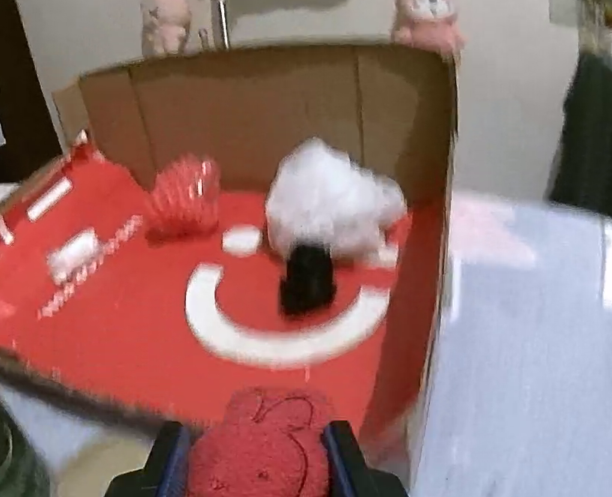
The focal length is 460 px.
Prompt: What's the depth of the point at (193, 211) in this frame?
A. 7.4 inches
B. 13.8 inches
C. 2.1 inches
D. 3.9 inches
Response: B

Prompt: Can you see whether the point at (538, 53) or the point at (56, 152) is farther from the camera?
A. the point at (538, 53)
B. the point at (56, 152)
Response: B

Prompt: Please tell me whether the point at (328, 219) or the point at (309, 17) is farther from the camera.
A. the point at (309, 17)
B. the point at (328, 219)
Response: A

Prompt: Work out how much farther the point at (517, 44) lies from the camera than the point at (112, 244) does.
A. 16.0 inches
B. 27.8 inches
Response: B

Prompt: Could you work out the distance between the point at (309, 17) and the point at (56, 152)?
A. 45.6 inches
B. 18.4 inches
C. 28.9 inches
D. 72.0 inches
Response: A

